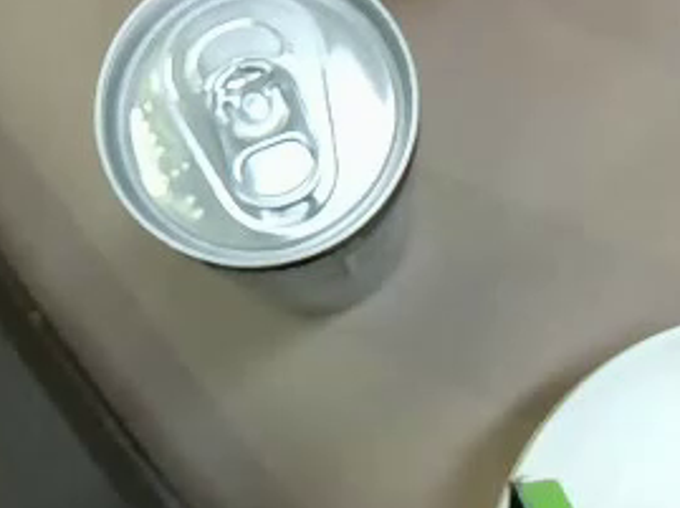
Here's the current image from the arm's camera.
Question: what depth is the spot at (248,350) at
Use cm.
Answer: Somewhere near 24.8 cm.

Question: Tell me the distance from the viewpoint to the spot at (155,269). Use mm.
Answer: Close to 246 mm.

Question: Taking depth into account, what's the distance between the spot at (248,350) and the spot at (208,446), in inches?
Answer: Approximately 1.1 in.

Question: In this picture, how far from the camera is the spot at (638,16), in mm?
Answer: 271 mm, roughly.

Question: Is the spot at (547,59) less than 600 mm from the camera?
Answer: yep

